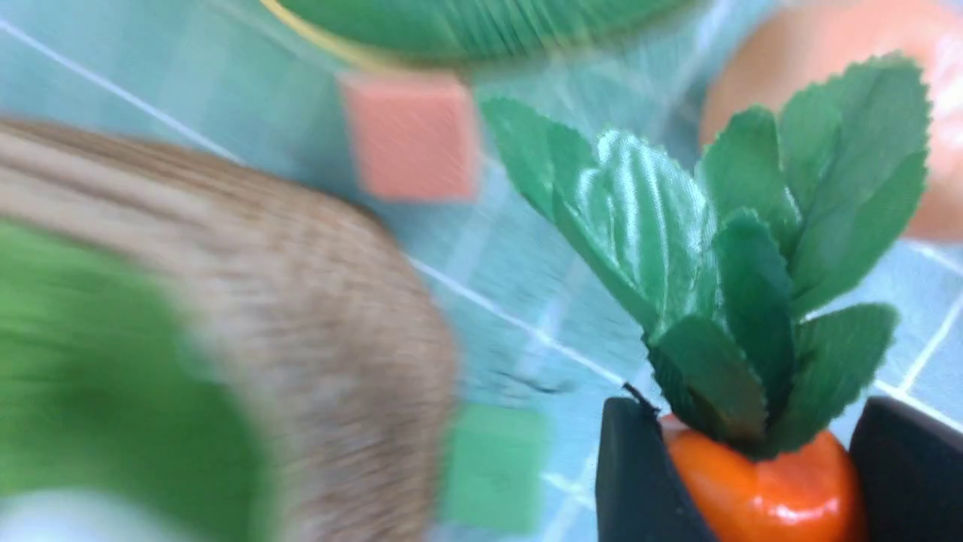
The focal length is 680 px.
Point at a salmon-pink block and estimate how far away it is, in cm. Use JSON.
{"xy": [413, 135], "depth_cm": 20.5}
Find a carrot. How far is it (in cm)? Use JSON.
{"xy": [759, 489], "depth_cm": 9.0}
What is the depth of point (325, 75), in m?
0.245
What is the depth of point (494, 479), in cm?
26.5
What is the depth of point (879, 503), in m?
0.102
